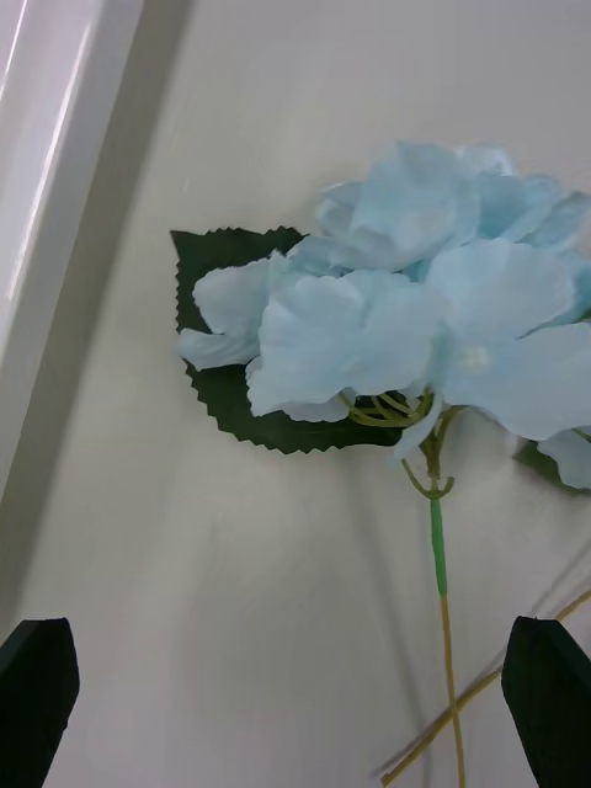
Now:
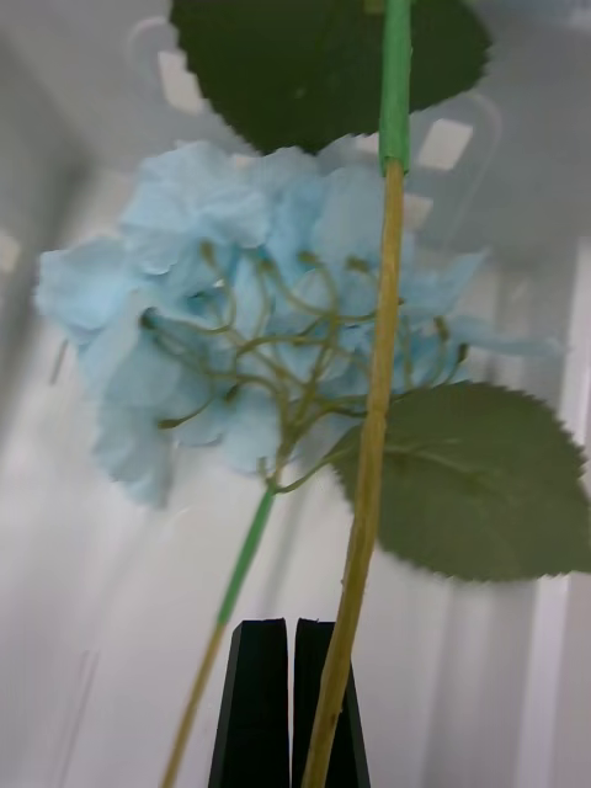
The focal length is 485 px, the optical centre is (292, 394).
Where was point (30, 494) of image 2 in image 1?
out of view
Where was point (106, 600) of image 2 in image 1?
out of view
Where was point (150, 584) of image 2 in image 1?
out of view
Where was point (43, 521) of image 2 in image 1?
out of view
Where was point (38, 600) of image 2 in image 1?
out of view
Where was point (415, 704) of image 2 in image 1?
out of view
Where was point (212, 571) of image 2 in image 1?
out of view
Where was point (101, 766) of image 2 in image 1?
out of view
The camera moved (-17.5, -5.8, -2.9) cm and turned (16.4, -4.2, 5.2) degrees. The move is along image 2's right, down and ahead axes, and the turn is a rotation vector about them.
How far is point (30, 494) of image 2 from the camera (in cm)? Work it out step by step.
Same point in image 1: out of view, so can't triangulate
Depth: about 21.2 cm
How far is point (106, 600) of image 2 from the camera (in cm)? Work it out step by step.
Same point in image 1: out of view, so can't triangulate
Depth: about 20.5 cm
